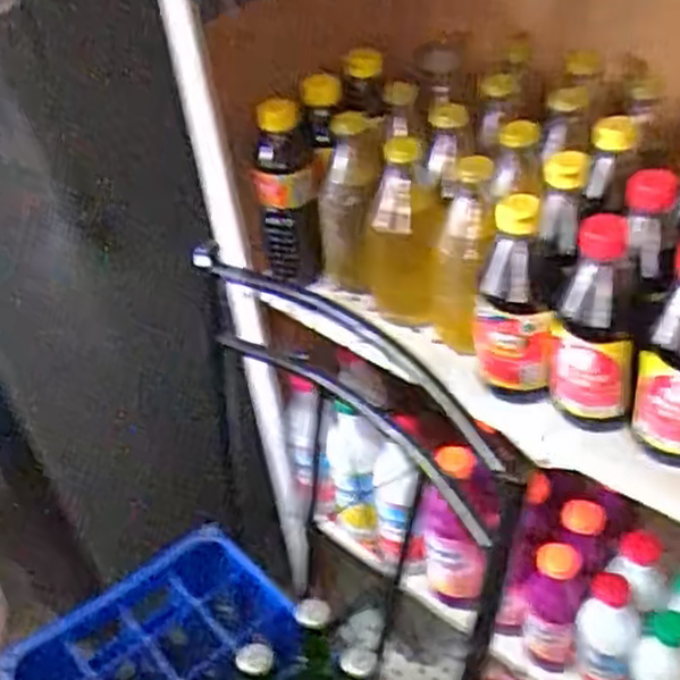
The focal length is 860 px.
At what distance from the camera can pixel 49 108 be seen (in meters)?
0.833

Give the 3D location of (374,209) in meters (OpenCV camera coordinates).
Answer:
(0.029, -0.110, 0.724)

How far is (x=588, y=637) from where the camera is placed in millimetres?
816

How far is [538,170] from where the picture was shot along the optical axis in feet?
2.169

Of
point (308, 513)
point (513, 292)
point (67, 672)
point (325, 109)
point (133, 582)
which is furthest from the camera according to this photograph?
point (308, 513)

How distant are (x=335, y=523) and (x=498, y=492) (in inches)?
9.82

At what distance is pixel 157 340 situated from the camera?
95.9 centimetres

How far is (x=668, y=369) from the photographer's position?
585 mm

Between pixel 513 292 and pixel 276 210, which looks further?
pixel 276 210

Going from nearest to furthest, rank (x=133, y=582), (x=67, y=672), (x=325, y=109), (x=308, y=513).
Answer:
(x=325, y=109), (x=67, y=672), (x=133, y=582), (x=308, y=513)

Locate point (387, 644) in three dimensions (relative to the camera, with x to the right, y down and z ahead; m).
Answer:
(0.068, 0.437, 1.252)

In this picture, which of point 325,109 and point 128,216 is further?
point 128,216

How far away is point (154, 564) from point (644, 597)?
50.3 centimetres

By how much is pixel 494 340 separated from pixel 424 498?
0.268m

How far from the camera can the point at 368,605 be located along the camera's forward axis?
125.5 centimetres

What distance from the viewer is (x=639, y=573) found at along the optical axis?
31.77 inches

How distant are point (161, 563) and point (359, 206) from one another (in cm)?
47.2

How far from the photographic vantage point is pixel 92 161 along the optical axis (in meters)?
0.848

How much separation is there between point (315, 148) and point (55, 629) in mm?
549

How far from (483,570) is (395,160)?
44.4cm

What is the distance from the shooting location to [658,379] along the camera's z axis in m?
0.593

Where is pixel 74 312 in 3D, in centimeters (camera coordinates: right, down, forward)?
(-30.7, -3.1, 97.7)

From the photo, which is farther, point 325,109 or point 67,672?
point 67,672
